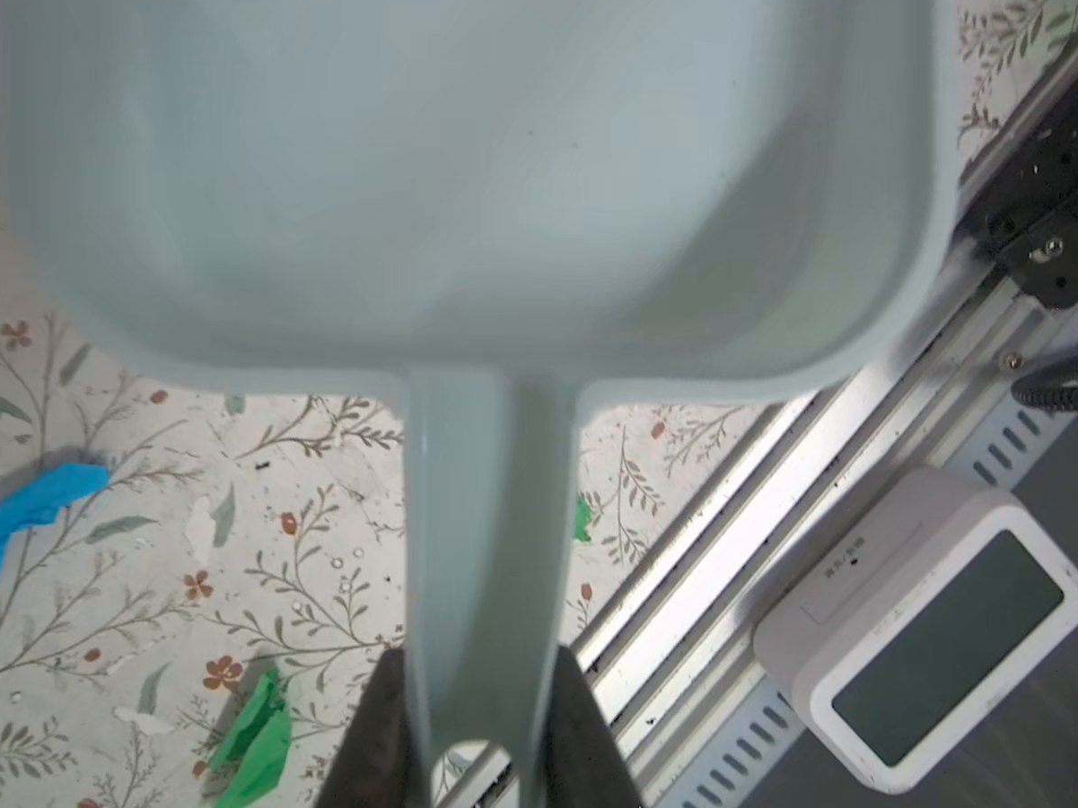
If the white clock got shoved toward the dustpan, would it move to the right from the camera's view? No.
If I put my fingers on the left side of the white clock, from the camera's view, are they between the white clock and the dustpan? Yes.
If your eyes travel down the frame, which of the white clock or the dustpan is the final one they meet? The white clock.
